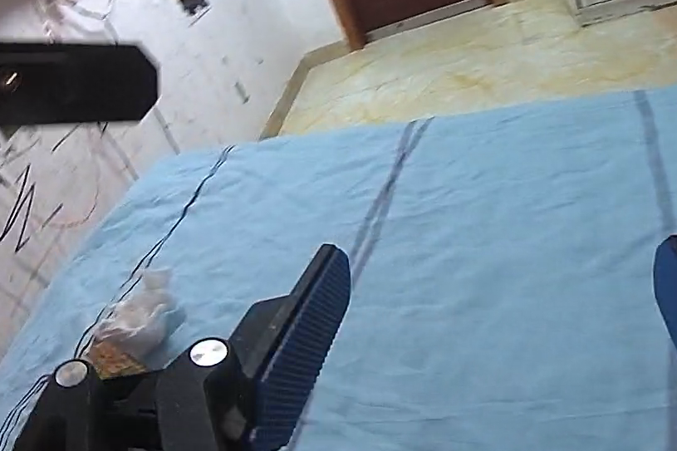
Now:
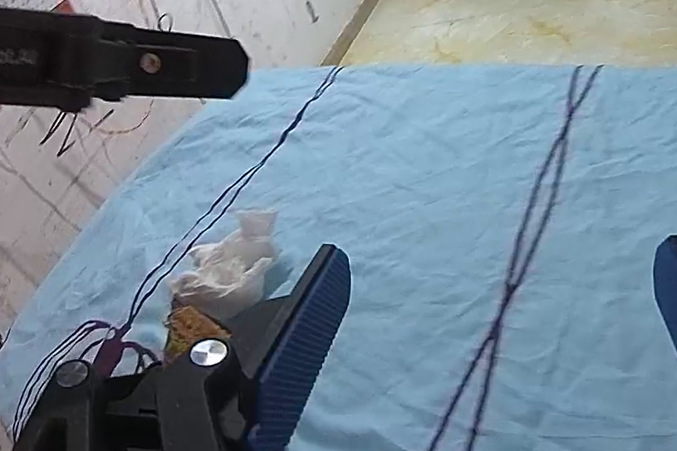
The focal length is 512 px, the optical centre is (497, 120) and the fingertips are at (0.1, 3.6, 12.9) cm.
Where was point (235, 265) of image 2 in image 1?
[141, 312]
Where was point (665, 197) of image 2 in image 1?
[465, 224]
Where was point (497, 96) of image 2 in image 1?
[344, 157]
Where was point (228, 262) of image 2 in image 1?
[136, 310]
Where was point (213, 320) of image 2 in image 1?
[128, 356]
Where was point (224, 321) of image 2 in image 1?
[137, 357]
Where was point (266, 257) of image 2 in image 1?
[162, 304]
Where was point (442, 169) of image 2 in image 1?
[297, 222]
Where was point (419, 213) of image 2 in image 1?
[276, 259]
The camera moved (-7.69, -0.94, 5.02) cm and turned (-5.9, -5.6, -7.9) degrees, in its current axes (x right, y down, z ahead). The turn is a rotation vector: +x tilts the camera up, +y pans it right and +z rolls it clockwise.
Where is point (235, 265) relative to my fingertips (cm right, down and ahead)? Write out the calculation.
Same point in image 1: (141, 312)
Lens distortion: too large to triangulate
Estimated depth ≈ 22.0 cm
Right of the camera ≈ -12.9 cm
Down from the camera ≈ 7.1 cm
From the fingertips = (right, down, depth) - fingertips = (-12.9, 7.1, 22.0) - (0.1, 3.6, 12.9) = (-13.0, 3.5, 9.1) cm
If I closed now, would that point be between the fingertips? no
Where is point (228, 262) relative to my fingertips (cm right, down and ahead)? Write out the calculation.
Same point in image 1: (136, 310)
Lens distortion: too large to triangulate
Estimated depth ≈ 22.0 cm
Right of the camera ≈ -13.2 cm
Down from the camera ≈ 7.0 cm
From the fingertips = (right, down, depth) - fingertips = (-13.2, 7.0, 22.0) - (0.1, 3.6, 12.9) = (-13.3, 3.4, 9.1) cm
If I closed now, would that point be between the fingertips? no
